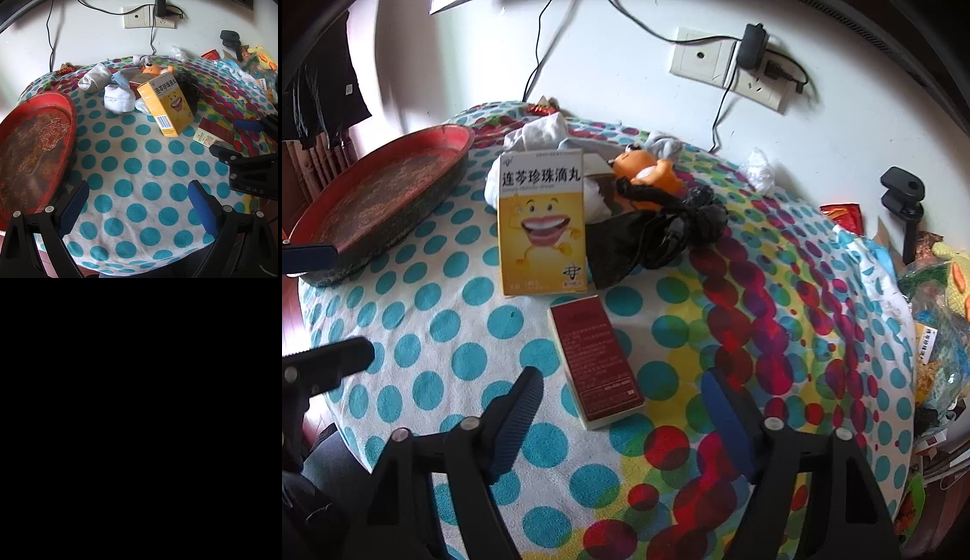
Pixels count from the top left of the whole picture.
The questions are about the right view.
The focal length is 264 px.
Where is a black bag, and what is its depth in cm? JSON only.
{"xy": [660, 233], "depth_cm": 16.6}
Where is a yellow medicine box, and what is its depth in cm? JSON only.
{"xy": [541, 222], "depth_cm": 14.0}
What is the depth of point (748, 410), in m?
0.078
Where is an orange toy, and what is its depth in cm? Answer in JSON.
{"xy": [646, 170], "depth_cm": 20.9}
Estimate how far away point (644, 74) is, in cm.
30.6
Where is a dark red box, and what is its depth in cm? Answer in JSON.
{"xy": [596, 359], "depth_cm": 11.8}
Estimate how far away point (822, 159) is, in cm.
27.4
